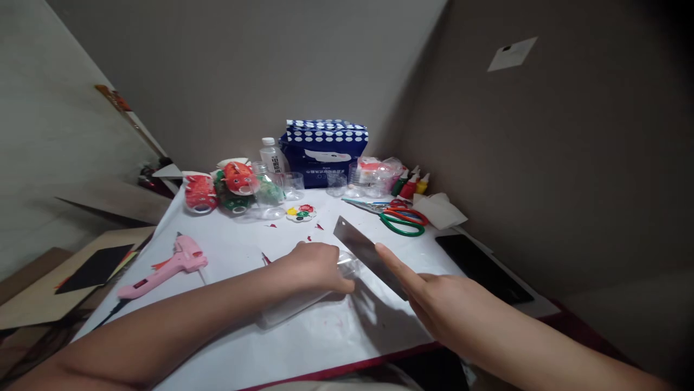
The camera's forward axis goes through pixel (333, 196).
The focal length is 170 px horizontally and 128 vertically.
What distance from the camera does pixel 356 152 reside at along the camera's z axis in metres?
0.468

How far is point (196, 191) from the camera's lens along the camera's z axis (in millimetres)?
443

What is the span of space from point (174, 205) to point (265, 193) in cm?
29.0

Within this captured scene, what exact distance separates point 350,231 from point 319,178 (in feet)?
1.066

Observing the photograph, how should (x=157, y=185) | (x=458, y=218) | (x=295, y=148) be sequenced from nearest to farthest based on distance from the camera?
(x=458, y=218), (x=295, y=148), (x=157, y=185)

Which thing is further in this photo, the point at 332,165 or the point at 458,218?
the point at 332,165

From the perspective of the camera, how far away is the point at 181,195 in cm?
52.3

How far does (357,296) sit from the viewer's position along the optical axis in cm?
27.3

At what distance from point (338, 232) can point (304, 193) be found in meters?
0.276

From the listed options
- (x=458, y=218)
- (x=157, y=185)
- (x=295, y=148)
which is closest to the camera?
(x=458, y=218)

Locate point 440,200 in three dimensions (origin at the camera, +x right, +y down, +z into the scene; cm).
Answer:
(27.1, 1.2, 42.9)

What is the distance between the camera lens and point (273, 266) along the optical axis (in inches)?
8.60

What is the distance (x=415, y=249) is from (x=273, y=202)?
1.239 feet

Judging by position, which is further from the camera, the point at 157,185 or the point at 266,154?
the point at 157,185

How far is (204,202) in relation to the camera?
419 mm

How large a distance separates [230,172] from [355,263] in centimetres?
38.9

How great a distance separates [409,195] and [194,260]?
0.543m

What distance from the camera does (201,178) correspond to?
50.5 centimetres

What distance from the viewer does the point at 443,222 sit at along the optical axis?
414 millimetres

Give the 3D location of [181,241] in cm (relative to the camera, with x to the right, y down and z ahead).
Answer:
(-30.3, 12.0, 33.8)

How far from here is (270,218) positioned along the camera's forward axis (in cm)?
43.8

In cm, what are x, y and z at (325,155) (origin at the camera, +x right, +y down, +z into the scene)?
(-2.4, -16.0, 50.0)

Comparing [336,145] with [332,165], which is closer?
[336,145]
